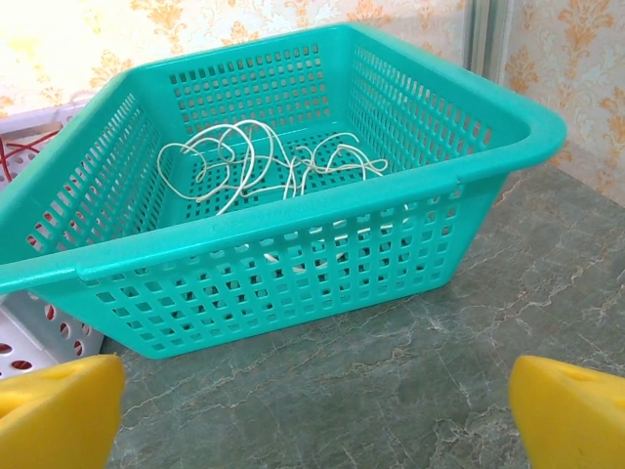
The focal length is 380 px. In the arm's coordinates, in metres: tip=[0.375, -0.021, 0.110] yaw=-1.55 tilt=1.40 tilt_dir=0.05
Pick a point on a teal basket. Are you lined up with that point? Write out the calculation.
Teal basket: at (294, 255)
Going straight down, the gripper lands: below the picture
Gap right in the picture ≈ -0.013 m
Gap up in the picture ≈ 0.073 m
Picture right, in the arm's axes = (cos(yaw), sin(yaw)) = (cos(-1.55), sin(-1.55)) = (0.021, -1.000)
Picture up, in the arm's axes = (-sin(yaw), cos(yaw)) = (1.000, 0.021)
Move = gap right * picture right + gap up * picture up = -0.013 * (0.021, -1.000) + 0.073 * (1.000, 0.021) = (0.073, 0.015) m
New position = tip + move = (0.375, -0.021) + (0.073, 0.015) = (0.448, -0.006) m
Length of the move = sqrt(0.073^2 + 0.015^2) = 0.075 m
Lined up (within 0.02 m)? 0.075 >= 0.02, so no
